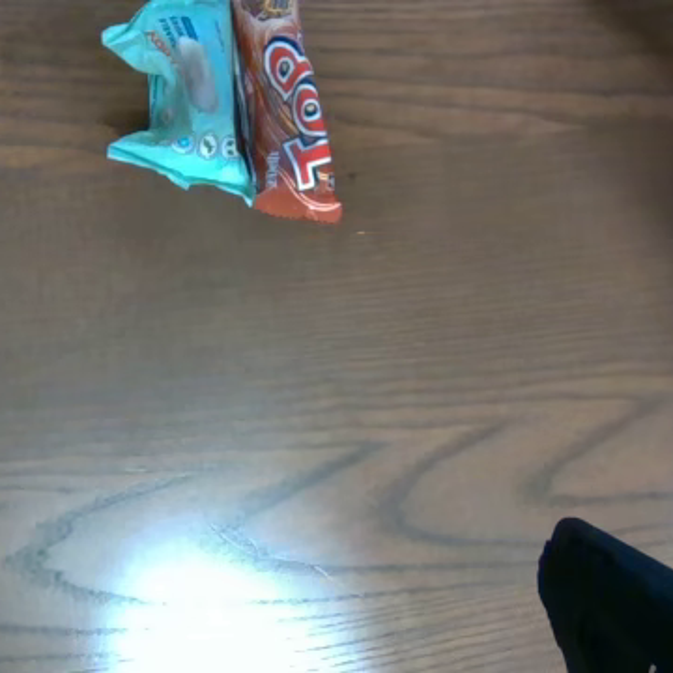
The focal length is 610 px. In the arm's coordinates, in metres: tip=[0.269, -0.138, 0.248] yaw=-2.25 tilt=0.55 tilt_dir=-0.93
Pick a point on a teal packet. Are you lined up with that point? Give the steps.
Teal packet: pixel (176, 45)
Going straight down, the gripper lands at: (178, 428)
Offset right in the image ≈ -0.006 m
Offset up in the image ≈ 0.202 m
Image right, in the arm's axes = (cos(yaw), sin(yaw)) = (cos(-2.25), sin(-2.25)) = (-0.628, -0.778)
Image up, in the arm's axes = (-sin(yaw), cos(yaw)) = (0.778, -0.628)
Move = offset right × image right + offset up × image up = -0.006 × (-0.628, -0.778) + 0.202 × (0.778, -0.628) = (0.161, -0.122) m
New position = tip + move = (0.269, -0.138) + (0.161, -0.122) = (0.430, -0.260) m
Length of the move = √(0.161² + (-0.122)²) = 0.202 m
Lined up (within 0.02 m)? 0.202 ≥ 0.02, so no
